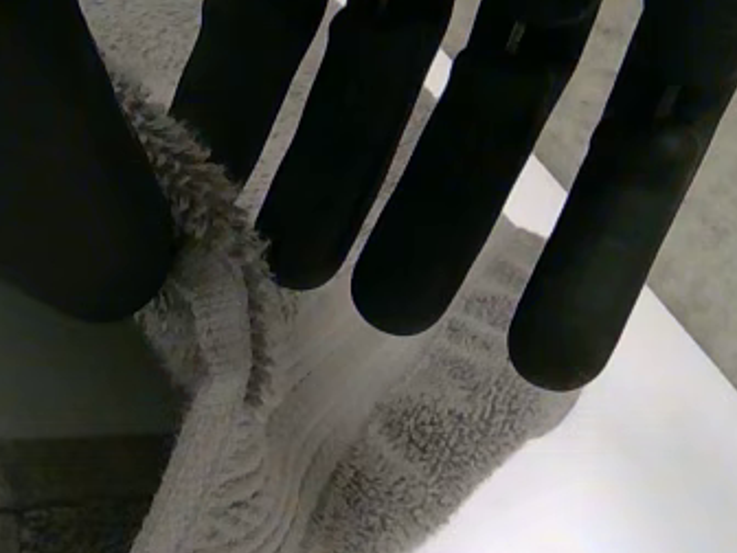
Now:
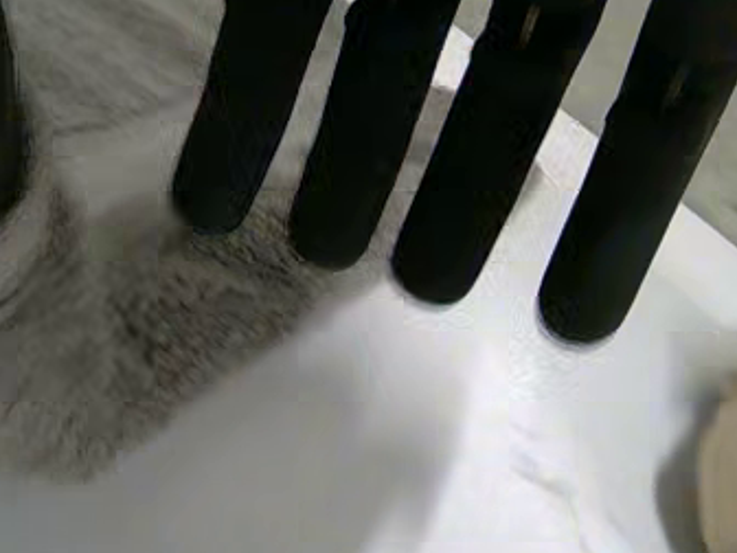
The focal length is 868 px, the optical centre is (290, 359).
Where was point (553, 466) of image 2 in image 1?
out of view
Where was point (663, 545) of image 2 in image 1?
out of view
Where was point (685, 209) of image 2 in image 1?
out of view
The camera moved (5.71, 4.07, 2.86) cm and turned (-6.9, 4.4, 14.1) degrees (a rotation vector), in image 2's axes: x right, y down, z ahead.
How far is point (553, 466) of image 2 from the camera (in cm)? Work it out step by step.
Match in image 1: out of view, so can't triangulate
Depth ~ 23.5 cm
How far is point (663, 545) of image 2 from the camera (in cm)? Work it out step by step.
Match in image 1: out of view, so can't triangulate
Depth ~ 23.5 cm
